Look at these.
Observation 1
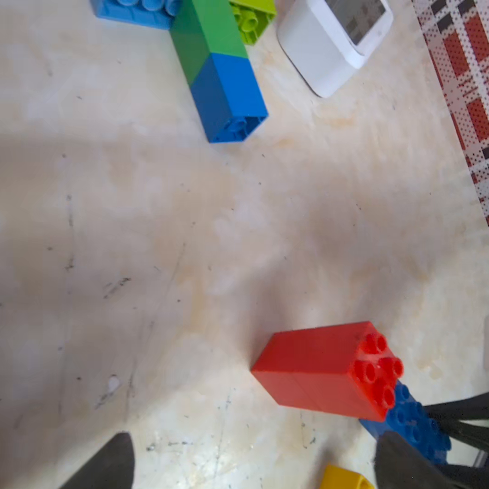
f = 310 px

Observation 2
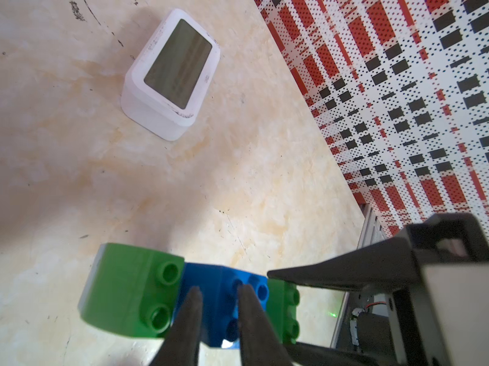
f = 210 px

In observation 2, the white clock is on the left.
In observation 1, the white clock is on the right.
